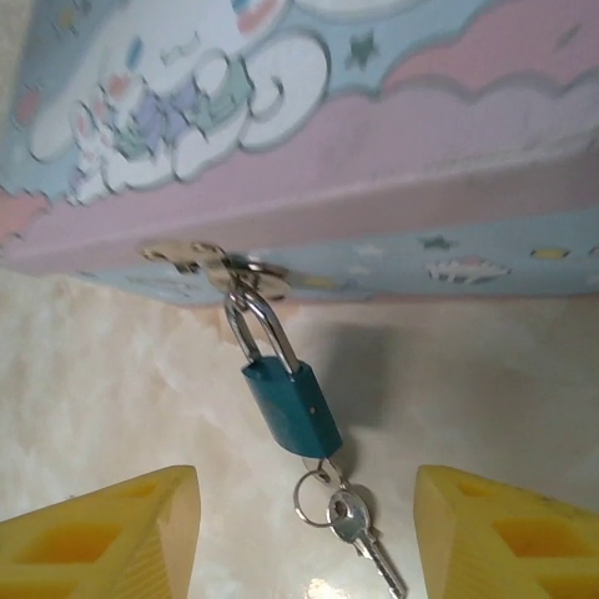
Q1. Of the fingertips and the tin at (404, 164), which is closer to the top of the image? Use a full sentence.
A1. The tin at (404, 164) is closer to the top edge than the fingertips.

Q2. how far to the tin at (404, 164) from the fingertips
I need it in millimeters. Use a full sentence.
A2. The tin sits 63 millimetres from the gripper's fingertips.

